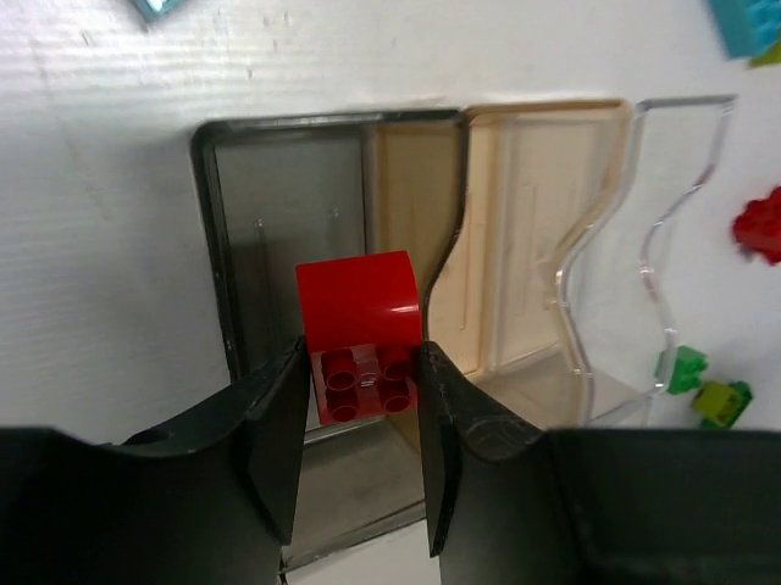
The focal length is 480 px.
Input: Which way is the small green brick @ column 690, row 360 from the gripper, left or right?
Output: For the small green brick @ column 690, row 360, it's right.
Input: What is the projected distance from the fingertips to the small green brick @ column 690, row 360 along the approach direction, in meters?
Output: I'd say 0.122 m.
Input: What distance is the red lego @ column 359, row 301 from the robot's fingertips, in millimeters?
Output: 22 mm away.
